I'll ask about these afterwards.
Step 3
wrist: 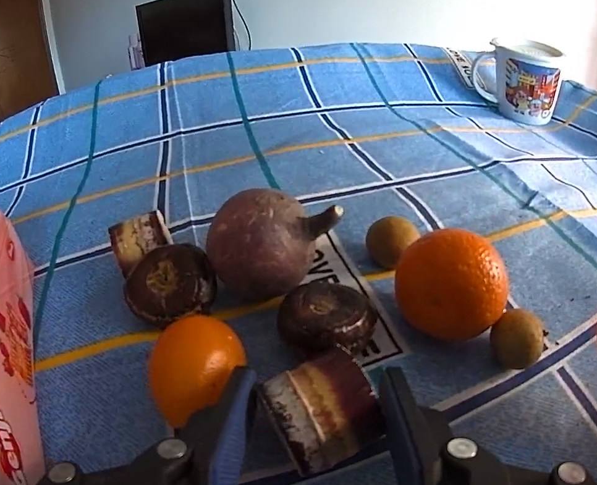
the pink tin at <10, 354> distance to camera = 123 millimeters.
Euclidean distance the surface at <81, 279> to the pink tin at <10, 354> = 72 millimeters.
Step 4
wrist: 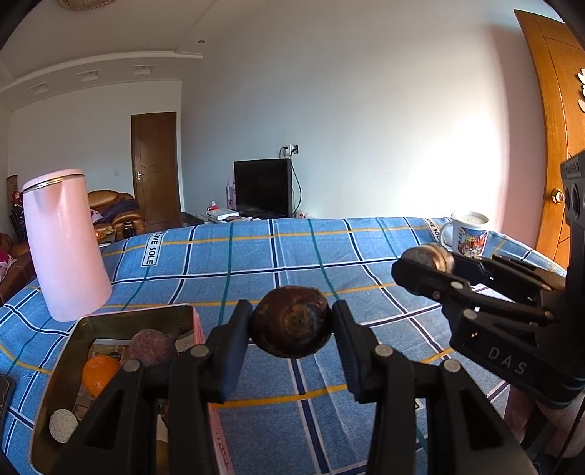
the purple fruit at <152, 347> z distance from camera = 153 millimeters.
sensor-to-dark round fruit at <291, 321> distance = 102 millimeters.
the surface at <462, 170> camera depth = 922 millimeters.
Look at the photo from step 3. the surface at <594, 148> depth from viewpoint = 327 millimeters.
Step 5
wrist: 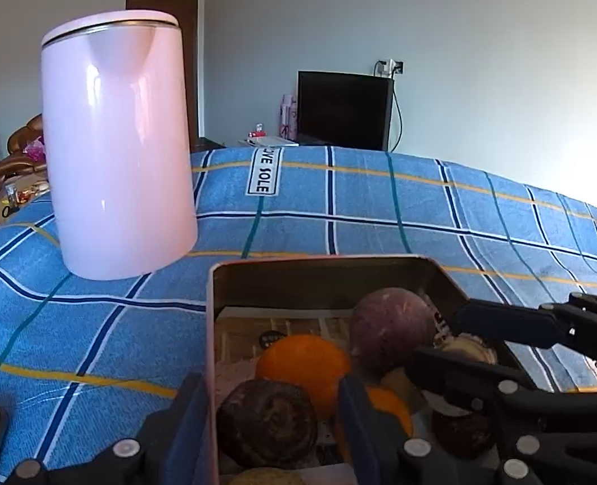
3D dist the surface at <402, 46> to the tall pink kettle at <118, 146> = 1755 millimeters.
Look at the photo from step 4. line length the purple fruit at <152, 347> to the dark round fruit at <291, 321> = 136 millimeters.
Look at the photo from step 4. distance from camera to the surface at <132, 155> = 3230 millimeters.
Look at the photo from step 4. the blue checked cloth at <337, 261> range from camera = 409 millimeters.
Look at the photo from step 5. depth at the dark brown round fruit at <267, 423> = 102 millimeters.
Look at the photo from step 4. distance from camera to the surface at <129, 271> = 354 millimeters.
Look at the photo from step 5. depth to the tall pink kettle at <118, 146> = 223 millimeters.
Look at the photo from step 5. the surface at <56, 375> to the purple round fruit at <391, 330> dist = 192 millimeters.
